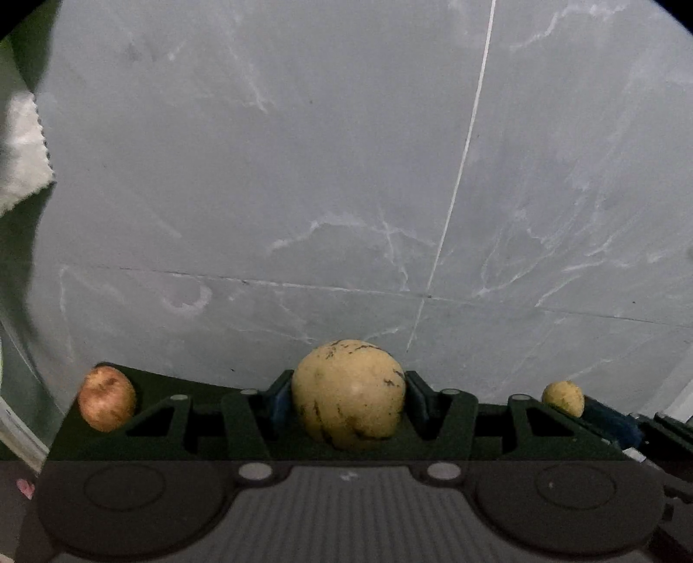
Question: Estimate the real-world distance between the large round yellow fruit at (349, 393) and the surface at (217, 178).
Answer: 15.8 cm.

Question: Please estimate how far the reddish apple at (106, 404) lies from the surface at (550, 77).
Answer: 43.6 cm.

Question: Let me know the depth of the large round yellow fruit at (349, 393).
Answer: 10.8 cm.

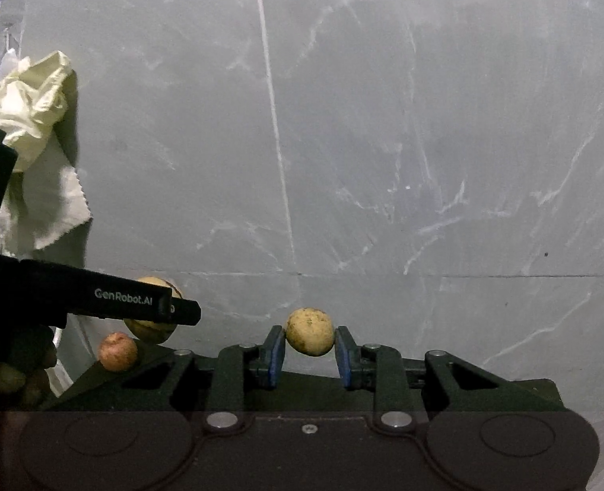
Question: Estimate the real-world distance between the apple at (118, 351) and the surface at (439, 22).
Answer: 64.9 cm.

Question: Please estimate how far the surface at (344, 183) lies from the surface at (379, 36).
Answer: 17.2 cm.

Question: Let me know the depth of the apple at (118, 351).
Answer: 41.2 cm.

